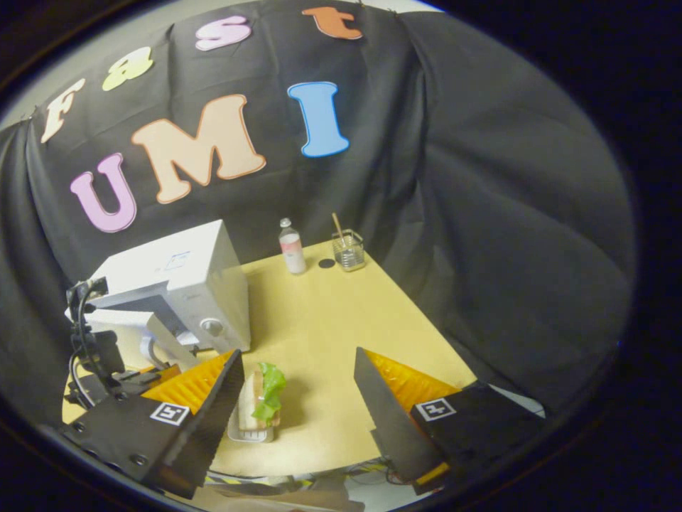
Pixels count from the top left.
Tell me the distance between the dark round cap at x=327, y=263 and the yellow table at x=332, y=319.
Approximately 26.0 centimeters
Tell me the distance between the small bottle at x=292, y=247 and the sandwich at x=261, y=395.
Approximately 48.3 centimeters
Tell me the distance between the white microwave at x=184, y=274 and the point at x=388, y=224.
Approximately 77.2 centimeters
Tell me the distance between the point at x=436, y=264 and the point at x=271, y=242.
Approximately 71.0 centimeters
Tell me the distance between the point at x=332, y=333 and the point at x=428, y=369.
Approximately 23.5 centimeters
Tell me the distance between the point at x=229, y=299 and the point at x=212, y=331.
Approximately 8.6 centimeters
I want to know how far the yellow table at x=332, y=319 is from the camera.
Approximately 53.1 centimeters
